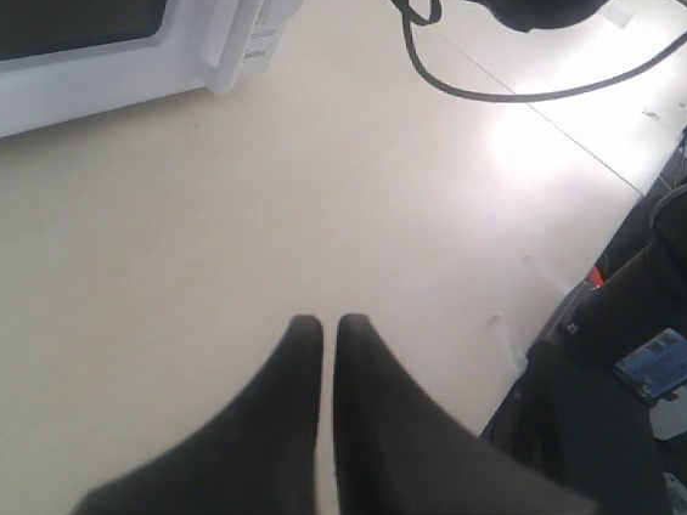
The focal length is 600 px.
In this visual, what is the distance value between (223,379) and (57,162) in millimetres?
212

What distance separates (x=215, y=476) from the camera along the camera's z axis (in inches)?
2.42

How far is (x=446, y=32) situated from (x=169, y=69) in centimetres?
53.2

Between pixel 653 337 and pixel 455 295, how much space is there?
0.508 feet

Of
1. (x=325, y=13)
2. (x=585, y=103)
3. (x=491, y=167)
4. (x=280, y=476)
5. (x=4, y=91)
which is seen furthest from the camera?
(x=585, y=103)

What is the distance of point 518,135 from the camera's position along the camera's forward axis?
0.778 metres

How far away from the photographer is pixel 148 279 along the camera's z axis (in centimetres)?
41.6

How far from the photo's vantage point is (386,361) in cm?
9.6

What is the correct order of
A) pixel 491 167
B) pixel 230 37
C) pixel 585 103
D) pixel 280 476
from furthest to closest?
pixel 585 103 > pixel 491 167 > pixel 230 37 > pixel 280 476

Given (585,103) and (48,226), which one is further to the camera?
(585,103)

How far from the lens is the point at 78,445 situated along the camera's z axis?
1.095 ft

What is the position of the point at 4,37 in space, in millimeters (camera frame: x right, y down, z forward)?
(-216, -141, 375)

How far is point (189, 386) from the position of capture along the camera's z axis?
1.244ft

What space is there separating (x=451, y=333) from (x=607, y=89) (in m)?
0.727

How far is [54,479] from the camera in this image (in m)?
0.319

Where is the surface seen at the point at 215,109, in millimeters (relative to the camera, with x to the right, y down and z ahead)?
(-122, -141, 564)

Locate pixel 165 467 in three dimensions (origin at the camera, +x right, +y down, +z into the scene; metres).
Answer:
(-0.018, 0.022, 0.064)

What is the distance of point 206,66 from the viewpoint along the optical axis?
1.798 ft

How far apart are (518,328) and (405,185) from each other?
0.178 metres

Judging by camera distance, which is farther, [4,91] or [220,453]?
[4,91]

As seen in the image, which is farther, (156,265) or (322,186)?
(322,186)

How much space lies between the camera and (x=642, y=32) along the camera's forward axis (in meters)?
1.356

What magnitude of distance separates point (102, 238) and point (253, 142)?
7.20 inches
